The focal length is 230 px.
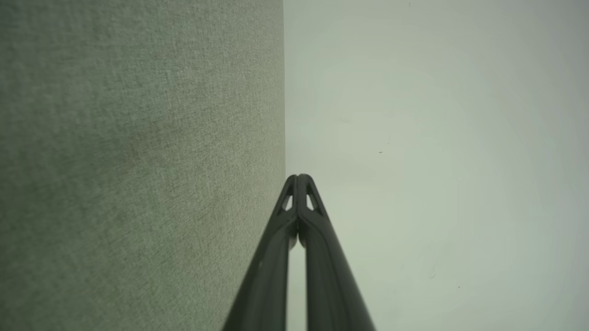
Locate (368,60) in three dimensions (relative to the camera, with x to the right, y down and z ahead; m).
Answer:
(0.174, -0.284, 0.511)

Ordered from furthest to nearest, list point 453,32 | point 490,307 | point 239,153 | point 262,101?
point 490,307 → point 453,32 → point 262,101 → point 239,153

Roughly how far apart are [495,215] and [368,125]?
17.92 inches

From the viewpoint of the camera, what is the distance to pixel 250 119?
21.5cm

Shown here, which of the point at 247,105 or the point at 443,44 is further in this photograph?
the point at 443,44

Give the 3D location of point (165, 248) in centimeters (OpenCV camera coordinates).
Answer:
(-7.4, 3.8, 13.0)

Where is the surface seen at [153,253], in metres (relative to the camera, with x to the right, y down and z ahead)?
(-0.076, 0.038, 0.122)

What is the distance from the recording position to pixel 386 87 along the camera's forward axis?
21.00 inches

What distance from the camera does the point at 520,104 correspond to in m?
0.499

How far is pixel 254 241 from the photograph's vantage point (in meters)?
0.260

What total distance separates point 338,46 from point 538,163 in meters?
0.590

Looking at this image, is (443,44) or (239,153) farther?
(443,44)

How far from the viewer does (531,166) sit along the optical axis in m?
0.552

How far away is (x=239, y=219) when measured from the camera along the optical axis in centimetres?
21.4

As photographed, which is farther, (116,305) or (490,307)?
(490,307)

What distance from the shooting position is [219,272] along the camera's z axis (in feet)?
0.626

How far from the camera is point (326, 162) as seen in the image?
0.641 metres

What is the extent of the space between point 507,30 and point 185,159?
2.260 feet

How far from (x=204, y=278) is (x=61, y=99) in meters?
0.142

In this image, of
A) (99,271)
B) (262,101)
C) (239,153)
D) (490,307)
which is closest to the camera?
(99,271)

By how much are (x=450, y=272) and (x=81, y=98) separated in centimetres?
92.6

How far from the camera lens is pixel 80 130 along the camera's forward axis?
79 millimetres

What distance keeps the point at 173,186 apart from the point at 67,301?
0.066 meters
